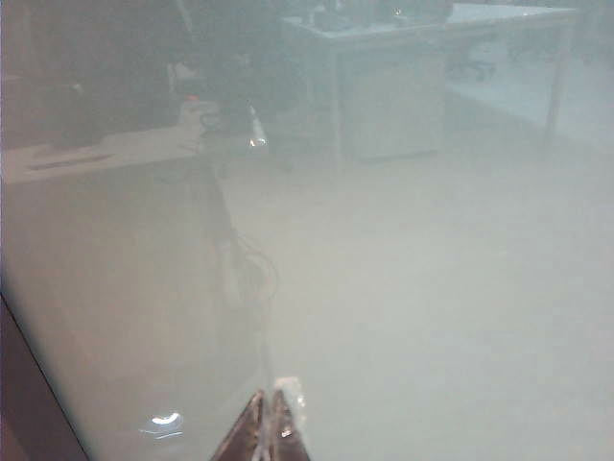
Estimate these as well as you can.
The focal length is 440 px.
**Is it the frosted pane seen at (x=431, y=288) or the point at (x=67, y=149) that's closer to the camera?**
the point at (x=67, y=149)

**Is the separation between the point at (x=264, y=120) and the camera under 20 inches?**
yep

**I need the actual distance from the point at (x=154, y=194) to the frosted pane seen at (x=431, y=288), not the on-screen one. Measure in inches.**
8.4 inches

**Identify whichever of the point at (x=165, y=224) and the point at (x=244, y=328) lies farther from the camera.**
the point at (x=244, y=328)

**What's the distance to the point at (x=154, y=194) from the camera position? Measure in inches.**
11.3 inches

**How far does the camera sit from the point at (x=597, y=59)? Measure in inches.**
10.4 inches

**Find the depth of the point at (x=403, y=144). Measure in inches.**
11.2 inches

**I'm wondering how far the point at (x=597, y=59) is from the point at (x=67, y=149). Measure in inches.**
12.9 inches

